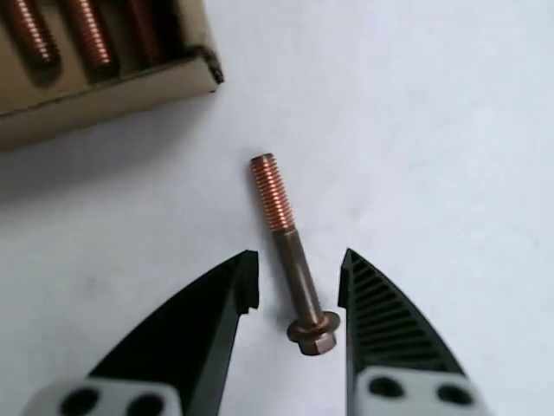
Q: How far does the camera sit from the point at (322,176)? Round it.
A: 0.15 meters
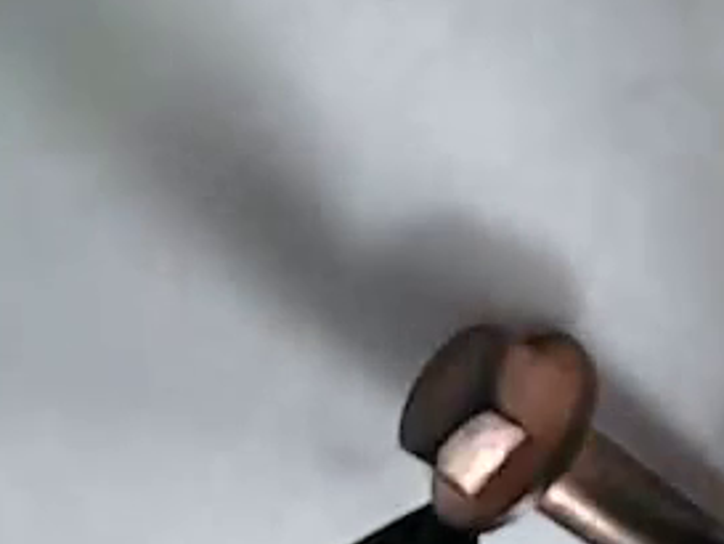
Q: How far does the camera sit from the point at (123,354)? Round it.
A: 0.14 meters
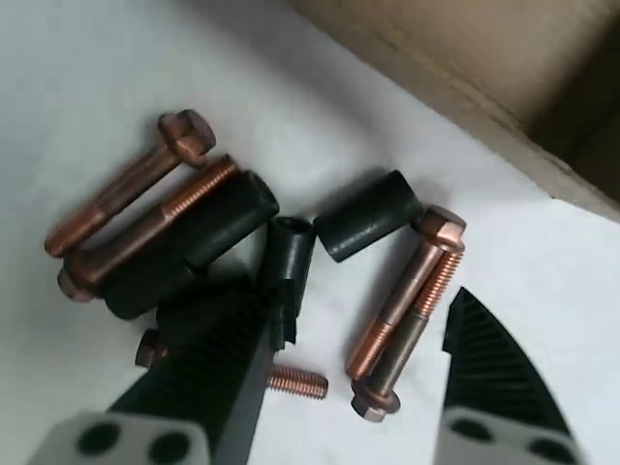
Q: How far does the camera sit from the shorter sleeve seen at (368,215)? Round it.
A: 0.14 meters
